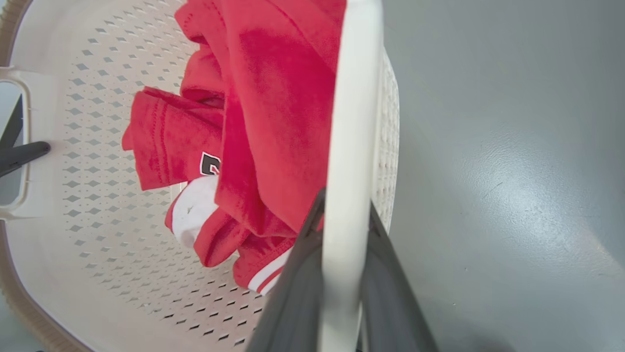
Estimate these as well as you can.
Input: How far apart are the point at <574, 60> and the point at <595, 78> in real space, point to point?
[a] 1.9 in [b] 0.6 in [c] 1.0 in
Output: c
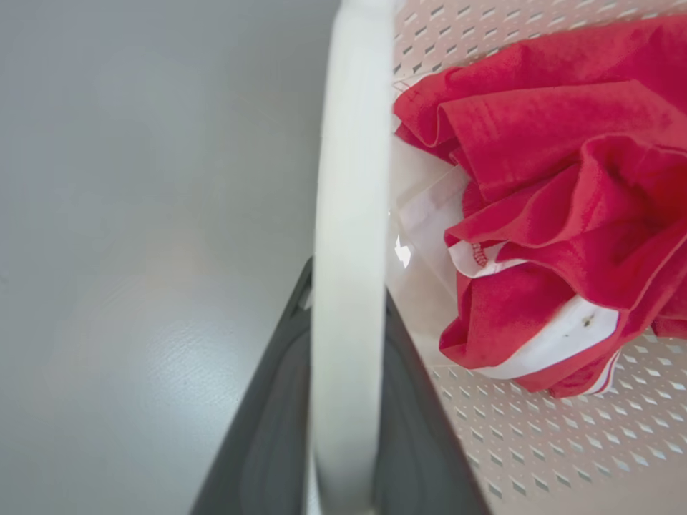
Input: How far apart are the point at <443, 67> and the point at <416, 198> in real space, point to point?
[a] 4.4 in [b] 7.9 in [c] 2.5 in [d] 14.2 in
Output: c
